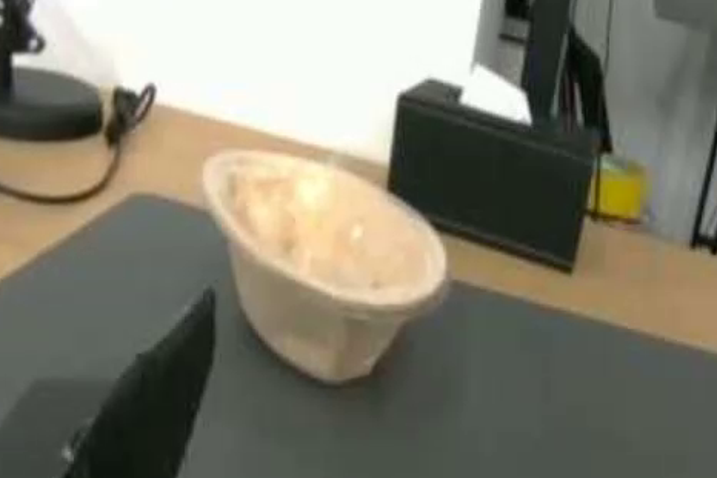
Query: In the real world, how long is the black tissue box located at column 497, row 182?
a: 0.19 m
b: 0.10 m
Result: a
Query: Who is nearer to the camera, the black tissue box located at column 497, row 182 or the beige bowl located at column 317, row 289?
a: the black tissue box
b: the beige bowl
Result: b
Query: What is the direct line distance between the beige bowl located at column 317, row 289 and the black tissue box located at column 497, row 182?
a: 0.63 m
b: 0.35 m
Result: b
